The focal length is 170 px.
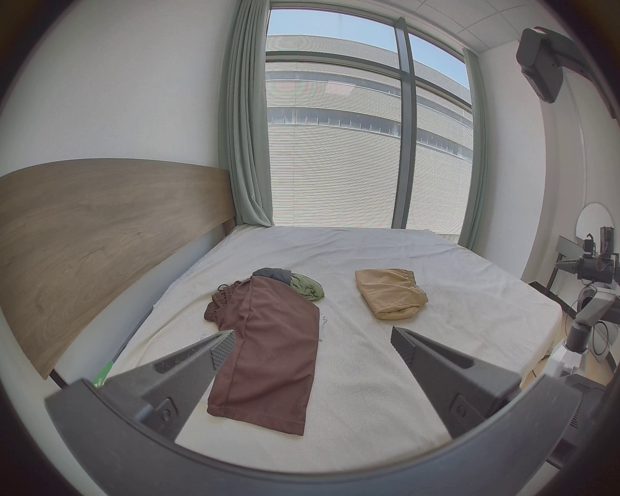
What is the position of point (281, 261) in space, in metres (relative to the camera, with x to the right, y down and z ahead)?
(-0.135, 0.063, 0.789)

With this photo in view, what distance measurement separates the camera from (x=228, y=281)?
1.962 ft

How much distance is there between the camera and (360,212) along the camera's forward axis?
1619 mm

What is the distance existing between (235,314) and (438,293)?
0.73 metres

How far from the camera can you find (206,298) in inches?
19.40

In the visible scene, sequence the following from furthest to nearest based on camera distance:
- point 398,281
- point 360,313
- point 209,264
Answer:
point 209,264, point 398,281, point 360,313

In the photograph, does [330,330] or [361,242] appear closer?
[330,330]

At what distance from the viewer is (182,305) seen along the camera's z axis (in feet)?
1.45

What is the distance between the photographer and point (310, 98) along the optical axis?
3.800ft

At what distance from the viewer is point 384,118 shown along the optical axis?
4.256 ft

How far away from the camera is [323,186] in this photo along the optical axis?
4.800 ft

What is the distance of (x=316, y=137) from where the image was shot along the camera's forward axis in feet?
4.25

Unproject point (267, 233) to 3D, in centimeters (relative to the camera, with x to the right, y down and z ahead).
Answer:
(-30.5, -10.5, 119.5)

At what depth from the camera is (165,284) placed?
54.4 centimetres

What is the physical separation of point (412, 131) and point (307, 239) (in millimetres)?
1459

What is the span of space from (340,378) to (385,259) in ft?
2.28

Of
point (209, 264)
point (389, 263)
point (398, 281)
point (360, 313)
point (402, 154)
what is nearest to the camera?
point (360, 313)

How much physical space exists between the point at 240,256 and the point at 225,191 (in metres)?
0.67

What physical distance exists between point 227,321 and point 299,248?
25.05 inches

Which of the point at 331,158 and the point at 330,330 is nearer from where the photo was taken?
the point at 330,330

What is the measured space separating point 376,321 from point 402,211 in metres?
1.45

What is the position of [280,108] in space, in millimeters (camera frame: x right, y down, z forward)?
(-253, -1187, 1158)

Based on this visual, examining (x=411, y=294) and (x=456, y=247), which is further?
(x=456, y=247)
